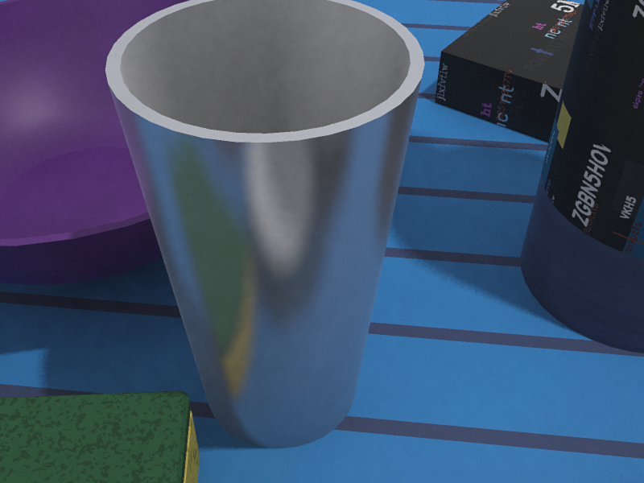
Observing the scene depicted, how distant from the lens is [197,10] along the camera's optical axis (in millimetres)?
179

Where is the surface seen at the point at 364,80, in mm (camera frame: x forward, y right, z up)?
(184, 11, 40)

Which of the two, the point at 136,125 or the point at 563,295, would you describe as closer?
the point at 136,125

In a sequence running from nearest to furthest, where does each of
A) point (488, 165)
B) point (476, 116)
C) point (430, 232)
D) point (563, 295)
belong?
point (563, 295) → point (430, 232) → point (488, 165) → point (476, 116)

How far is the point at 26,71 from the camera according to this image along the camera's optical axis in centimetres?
32.7

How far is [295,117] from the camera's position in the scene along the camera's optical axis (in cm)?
20.2

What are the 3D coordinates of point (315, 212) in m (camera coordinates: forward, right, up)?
(0.149, -0.001, 0.006)

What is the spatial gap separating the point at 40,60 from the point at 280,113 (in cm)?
17.8

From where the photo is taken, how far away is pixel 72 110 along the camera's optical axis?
1.092 feet

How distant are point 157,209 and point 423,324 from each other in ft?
0.40

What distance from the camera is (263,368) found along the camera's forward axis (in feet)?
0.61

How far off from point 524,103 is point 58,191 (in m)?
0.21

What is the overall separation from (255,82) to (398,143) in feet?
0.19

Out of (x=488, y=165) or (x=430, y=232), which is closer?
(x=430, y=232)

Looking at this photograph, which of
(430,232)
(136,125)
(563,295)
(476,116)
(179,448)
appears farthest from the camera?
(476,116)

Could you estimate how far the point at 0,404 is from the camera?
19.2 cm

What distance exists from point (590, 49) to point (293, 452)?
0.14 m

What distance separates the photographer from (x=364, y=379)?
23.7cm

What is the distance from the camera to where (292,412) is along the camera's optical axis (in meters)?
0.20

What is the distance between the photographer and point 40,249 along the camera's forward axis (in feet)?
0.68

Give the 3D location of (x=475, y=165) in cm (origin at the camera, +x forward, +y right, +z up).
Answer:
(32.5, 6.8, 3.4)

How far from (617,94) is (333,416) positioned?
12.1 cm
